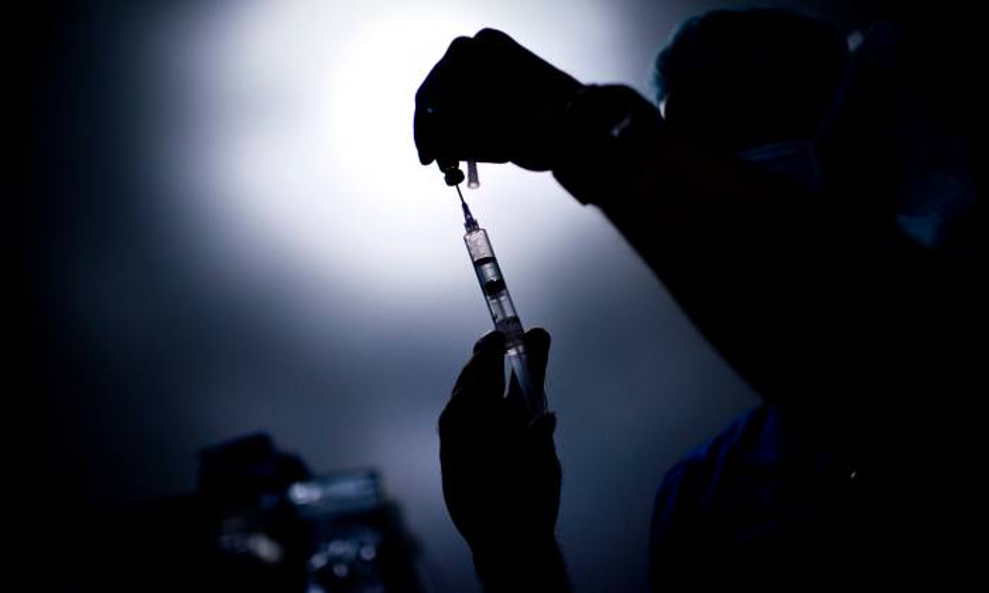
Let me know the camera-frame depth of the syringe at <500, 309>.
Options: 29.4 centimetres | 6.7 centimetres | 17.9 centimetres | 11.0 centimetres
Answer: 29.4 centimetres
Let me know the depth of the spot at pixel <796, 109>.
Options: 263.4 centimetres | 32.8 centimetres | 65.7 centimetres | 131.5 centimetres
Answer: 32.8 centimetres
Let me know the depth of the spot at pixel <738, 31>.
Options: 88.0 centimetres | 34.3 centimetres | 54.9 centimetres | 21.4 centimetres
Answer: 34.3 centimetres
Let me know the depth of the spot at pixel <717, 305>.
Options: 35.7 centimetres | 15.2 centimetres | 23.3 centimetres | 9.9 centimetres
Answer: 15.2 centimetres
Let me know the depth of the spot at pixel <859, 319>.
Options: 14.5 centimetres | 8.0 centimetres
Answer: 14.5 centimetres
